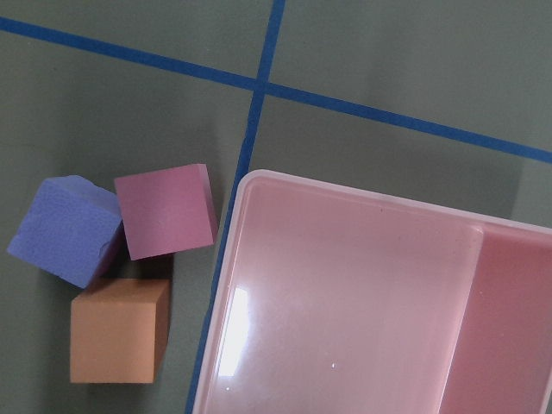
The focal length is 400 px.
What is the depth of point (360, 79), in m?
0.343
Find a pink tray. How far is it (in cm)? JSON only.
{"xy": [363, 302], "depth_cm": 36.2}
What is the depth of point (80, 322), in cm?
28.6
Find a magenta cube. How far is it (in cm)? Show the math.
Pixel: (167, 210)
Edge pixels: (159, 170), (175, 251)
Apparent size = √((175 - 159)² + (251 - 170)²) = 83 px
Real size ≈ 5.8 cm
Depth = focal length × real size / apparent size = 400 × 5.8 / 83 = 28.0 cm
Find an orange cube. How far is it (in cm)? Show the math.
Pixel: (119, 316)
Edge pixels: (118, 382), (120, 279)
Apparent size = √((120 - 118)² + (382 - 279)²) = 103 px
Real size ≈ 8.1 cm
Depth = focal length × real size / apparent size = 400 × 8.1 / 103 = 31.5 cm
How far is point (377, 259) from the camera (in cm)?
35.9
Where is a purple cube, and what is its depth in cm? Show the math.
Pixel: (70, 228)
Edge pixels: (50, 271), (95, 185)
Apparent size = √((95 - 50)² + (271 - 185)²) = 97 px
Real size ≈ 7.3 cm
Depth = focal length × real size / apparent size = 400 × 7.3 / 97 = 30.1 cm
